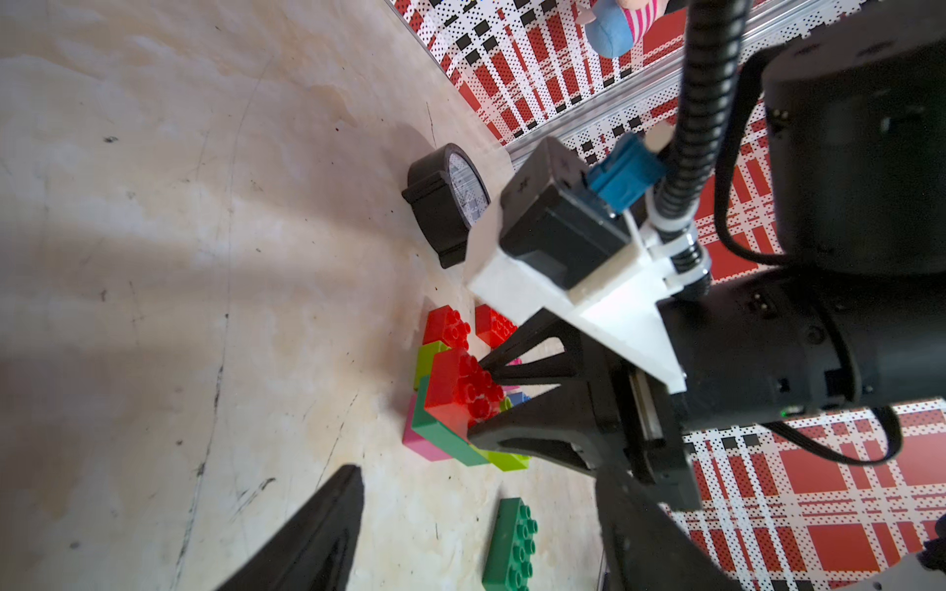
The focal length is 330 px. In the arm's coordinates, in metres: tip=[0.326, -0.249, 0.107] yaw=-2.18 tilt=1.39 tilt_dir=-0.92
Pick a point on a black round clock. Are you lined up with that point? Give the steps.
Black round clock: pixel (451, 205)
Where the gripper would land if lowered vertically: (267, 518)
Offset right in the image ≈ 0.042 m
Offset up in the image ≈ 0.222 m
Image right, in the arm's axes = (cos(yaw), sin(yaw)) = (cos(-2.18), sin(-2.18)) = (-0.572, -0.820)
Image up, in the arm's axes = (-sin(yaw), cos(yaw)) = (0.820, -0.572)
Move = offset right × image right + offset up × image up = 0.042 × (-0.572, -0.820) + 0.222 × (0.820, -0.572) = (0.158, -0.161) m
Target = tip + move = (0.326, -0.249) + (0.158, -0.161) = (0.484, -0.410) m
Distance to move = √(0.158² + (-0.161)²) = 0.226 m
Lined up (within 0.02 m)? 0.226 ≥ 0.02, so no
